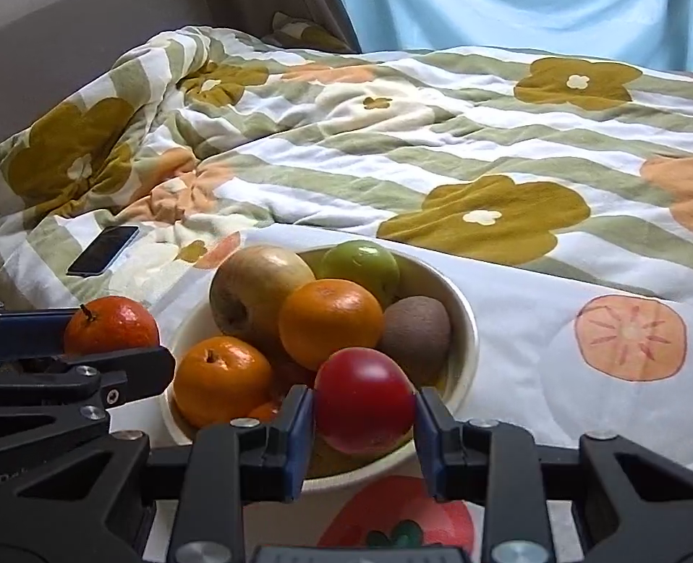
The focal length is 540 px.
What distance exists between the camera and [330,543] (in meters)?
0.261

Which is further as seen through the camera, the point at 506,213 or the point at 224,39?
the point at 224,39

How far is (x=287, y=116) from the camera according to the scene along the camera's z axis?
113.6 cm

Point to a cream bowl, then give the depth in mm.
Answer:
[464,326], 316 mm

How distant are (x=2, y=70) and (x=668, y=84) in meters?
1.527

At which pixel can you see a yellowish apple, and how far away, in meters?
(258, 286), 0.326 meters

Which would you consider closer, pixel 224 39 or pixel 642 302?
pixel 642 302

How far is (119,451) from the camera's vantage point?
0.087m

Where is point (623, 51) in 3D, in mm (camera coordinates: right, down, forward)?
(793, -660, 1304)

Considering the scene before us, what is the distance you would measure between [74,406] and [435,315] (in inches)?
9.32

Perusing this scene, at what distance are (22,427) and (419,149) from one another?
3.036 ft

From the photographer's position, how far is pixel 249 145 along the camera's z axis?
43.59 inches

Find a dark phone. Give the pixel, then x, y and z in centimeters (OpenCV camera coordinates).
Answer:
(104, 250), at (-42.4, -5.3, 87.8)

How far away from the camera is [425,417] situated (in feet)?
0.393

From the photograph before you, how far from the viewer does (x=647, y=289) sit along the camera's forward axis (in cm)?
58.2

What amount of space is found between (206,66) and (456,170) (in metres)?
0.819

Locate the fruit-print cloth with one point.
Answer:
(678, 391)

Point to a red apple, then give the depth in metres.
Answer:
[364, 400], 0.134 metres

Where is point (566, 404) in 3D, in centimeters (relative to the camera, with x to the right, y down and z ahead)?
(13.1, 7.4, 29.8)

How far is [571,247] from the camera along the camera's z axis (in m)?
0.649

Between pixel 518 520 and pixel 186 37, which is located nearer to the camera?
pixel 518 520

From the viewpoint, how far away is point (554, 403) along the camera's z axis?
0.301m

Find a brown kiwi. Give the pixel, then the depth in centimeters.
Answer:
[415, 330], 31.5 centimeters
